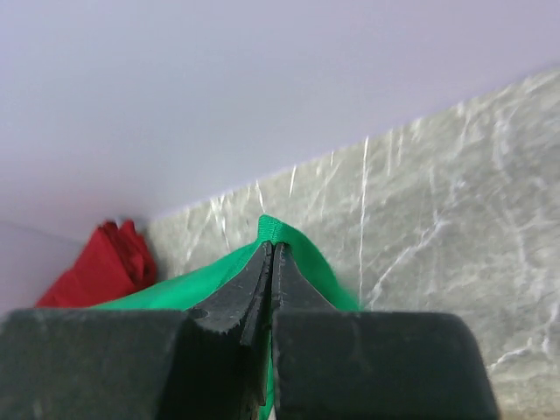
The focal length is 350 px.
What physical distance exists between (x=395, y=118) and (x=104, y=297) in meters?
0.684

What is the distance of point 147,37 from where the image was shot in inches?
16.53

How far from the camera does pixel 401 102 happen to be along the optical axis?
56.6 cm

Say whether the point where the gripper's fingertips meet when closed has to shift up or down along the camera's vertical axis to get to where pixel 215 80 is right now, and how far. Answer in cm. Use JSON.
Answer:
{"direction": "up", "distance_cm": 20.1}

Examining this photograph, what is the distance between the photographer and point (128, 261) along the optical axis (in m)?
0.738

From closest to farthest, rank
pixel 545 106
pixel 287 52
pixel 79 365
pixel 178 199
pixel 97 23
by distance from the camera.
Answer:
pixel 79 365, pixel 97 23, pixel 287 52, pixel 545 106, pixel 178 199

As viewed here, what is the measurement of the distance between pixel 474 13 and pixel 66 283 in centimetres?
94.2

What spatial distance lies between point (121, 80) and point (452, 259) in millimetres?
538

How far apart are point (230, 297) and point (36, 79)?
53.0cm

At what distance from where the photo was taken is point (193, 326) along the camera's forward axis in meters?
0.039

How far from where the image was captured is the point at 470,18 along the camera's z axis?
0.436 meters

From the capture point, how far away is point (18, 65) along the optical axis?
1.435 ft

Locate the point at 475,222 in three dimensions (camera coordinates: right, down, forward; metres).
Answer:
(0.277, 0.021, 0.502)

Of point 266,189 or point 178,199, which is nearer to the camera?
point 266,189

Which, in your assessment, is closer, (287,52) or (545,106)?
(287,52)

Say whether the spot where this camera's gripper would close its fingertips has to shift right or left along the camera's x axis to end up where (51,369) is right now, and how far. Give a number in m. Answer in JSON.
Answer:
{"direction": "left", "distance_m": 0.016}

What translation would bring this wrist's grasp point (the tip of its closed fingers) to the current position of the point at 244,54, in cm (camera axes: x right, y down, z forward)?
(-5.1, -22.3, 30.8)

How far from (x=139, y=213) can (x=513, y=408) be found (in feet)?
2.623

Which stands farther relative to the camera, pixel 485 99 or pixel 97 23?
pixel 485 99

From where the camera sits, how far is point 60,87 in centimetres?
47.6

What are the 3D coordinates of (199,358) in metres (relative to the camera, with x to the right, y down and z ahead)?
(-0.011, 0.018, 0.042)

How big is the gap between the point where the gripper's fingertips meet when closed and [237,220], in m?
0.580

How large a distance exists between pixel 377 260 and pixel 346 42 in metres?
0.326

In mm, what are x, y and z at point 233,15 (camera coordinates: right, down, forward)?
(-64, -229, 405)

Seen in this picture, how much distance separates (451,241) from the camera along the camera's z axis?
1.674ft

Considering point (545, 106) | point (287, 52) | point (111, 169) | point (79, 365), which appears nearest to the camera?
point (79, 365)

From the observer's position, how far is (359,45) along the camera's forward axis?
45.9cm
